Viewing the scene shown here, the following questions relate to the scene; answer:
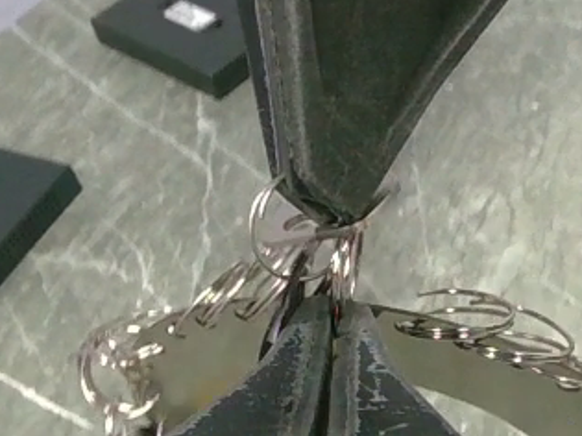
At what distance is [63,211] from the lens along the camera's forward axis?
22.87 inches

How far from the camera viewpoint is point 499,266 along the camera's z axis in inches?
18.45

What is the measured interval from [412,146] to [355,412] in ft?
1.555

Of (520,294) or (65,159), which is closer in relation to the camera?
(520,294)

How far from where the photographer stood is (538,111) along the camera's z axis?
55.2 cm

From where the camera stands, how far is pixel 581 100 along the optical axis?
1.807ft

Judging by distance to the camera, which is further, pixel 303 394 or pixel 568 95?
pixel 568 95

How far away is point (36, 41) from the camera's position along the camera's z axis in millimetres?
746

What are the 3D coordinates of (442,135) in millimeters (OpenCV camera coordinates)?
(108, -58, 554)

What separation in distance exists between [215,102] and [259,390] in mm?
547

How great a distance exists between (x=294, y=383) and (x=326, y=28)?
0.055 m

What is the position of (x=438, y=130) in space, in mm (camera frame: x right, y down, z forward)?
(106, -62, 559)

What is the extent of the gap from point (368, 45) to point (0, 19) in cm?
71.8

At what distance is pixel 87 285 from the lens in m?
0.530

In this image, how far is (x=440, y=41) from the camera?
0.135 metres

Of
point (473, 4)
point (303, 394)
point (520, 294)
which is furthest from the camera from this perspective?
point (520, 294)

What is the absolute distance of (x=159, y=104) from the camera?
25.35 inches
